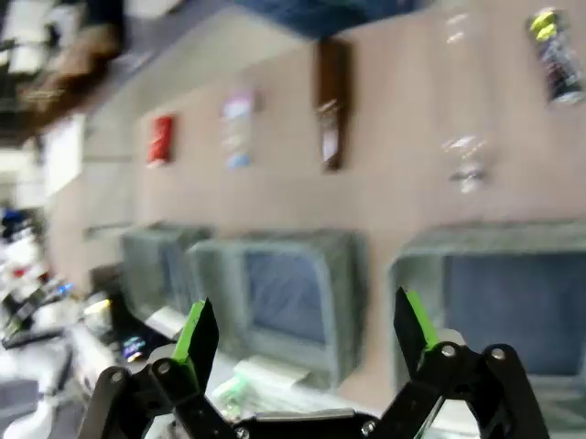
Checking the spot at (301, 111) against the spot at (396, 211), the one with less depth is the spot at (396, 211).
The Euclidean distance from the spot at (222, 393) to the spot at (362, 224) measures 26.7 inches.
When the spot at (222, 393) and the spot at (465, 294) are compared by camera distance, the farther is the spot at (222, 393).
